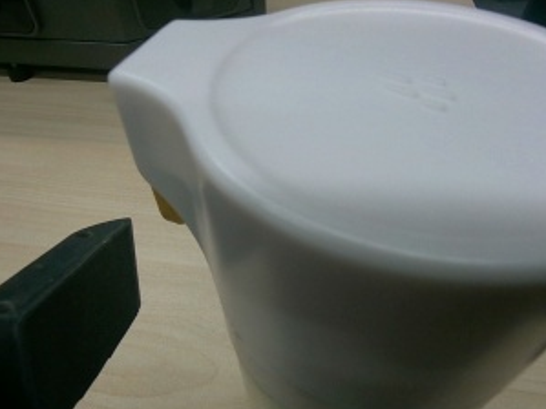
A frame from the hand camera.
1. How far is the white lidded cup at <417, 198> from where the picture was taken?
4.7 cm
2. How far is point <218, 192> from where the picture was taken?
5.0 cm
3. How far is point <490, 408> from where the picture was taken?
17.4 cm
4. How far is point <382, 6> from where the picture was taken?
8.5 cm
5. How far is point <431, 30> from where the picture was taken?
7.8 cm
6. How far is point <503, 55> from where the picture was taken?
7.1 cm
